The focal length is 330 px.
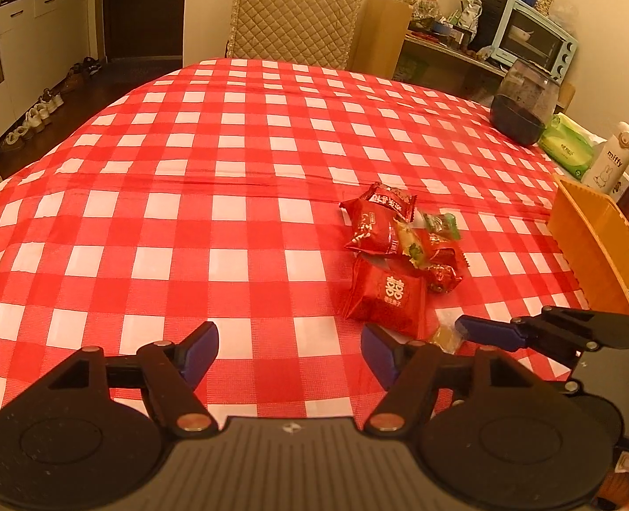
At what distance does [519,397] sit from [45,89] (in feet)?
8.78

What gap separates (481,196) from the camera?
36.3 centimetres

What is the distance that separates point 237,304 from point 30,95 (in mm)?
2424

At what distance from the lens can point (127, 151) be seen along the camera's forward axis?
0.929 ft

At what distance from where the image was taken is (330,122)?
1.308ft

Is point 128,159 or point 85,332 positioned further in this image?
point 128,159

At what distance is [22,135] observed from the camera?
1.30 metres

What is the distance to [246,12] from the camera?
84.8 centimetres

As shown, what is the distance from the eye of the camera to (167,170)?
0.28 meters

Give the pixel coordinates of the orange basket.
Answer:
(595, 242)

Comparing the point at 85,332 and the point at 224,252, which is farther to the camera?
the point at 224,252

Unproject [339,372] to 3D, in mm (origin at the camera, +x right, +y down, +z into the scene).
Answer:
(16, 72, 195)

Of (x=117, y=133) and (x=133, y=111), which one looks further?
(x=133, y=111)

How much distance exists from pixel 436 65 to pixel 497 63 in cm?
34.3

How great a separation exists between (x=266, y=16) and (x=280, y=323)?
1077 mm

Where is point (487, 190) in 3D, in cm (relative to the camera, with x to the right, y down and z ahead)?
(22.5, -8.2, 37.9)

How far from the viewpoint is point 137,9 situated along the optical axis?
1.91 m

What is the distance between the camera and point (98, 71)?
2.03 m
